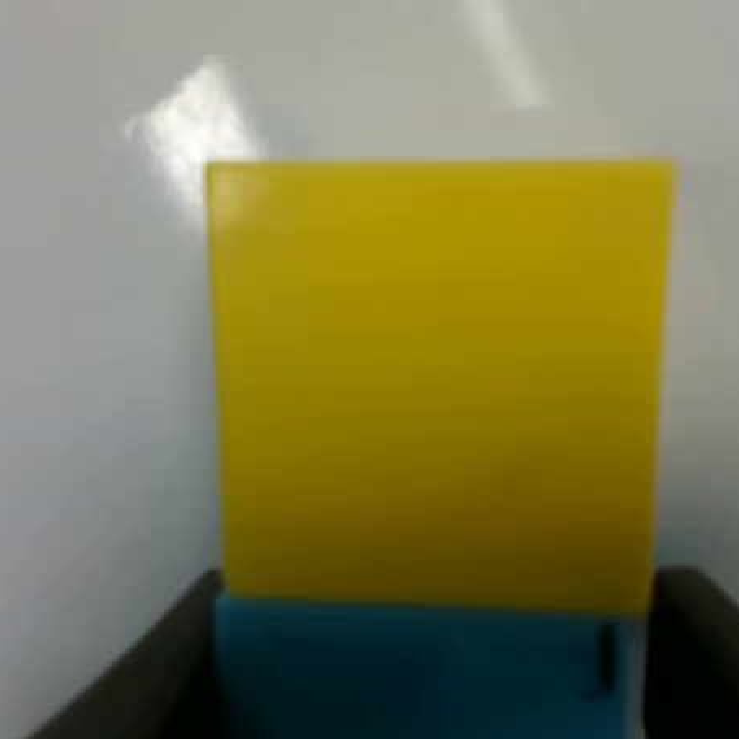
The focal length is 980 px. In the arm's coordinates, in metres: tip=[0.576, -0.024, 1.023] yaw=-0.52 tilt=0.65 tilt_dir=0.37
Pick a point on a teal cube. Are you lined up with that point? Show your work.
Teal cube: pixel (412, 674)
Where the gripper would land if lowered vertically: (446, 648)
Gap right in the image ≈ -0.013 m
Gap up in the image ≈ 0.001 m
Image right, in the arm's axes = (cos(yaw), sin(yaw)) = (cos(-0.52), sin(-0.52)) = (0.868, -0.497)
Image up, in the arm's axes = (-sin(yaw), cos(yaw)) = (0.497, 0.868)
Move = gap right * image right + gap up * image up = -0.013 * (0.868, -0.497) + 0.001 * (0.497, 0.868) = (-0.011, 0.007) m
New position = tip + move = (0.576, -0.024) + (-0.011, 0.007) = (0.565, -0.017) m
Distance to move = sqrt((-0.011)^2 + 0.007^2) = 0.013 m
Lined up (within 0.02 m)? 0.013 < 0.02, so yes
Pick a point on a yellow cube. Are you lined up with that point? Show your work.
Yellow cube: pixel (437, 383)
Where the gripper would land if lowered vertically: (446, 648)
Gap right in the image ≈ -0.012 m
Gap up in the image ≈ 0.030 m
Image right, in the arm's axes = (cos(yaw), sin(yaw)) = (cos(-0.52), sin(-0.52)) = (0.868, -0.497)
Image up, in the arm's axes = (-sin(yaw), cos(yaw)) = (0.497, 0.868)
Move = gap right * image right + gap up * image up = -0.012 * (0.868, -0.497) + 0.030 * (0.497, 0.868) = (0.004, 0.032) m
New position = tip + move = (0.576, -0.024) + (0.004, 0.032) = (0.580, 0.008) m
Distance to move = sqrt(0.004^2 + 0.032^2) = 0.032 m
Lined up (within 0.02 m)? 0.032 >= 0.02, so no
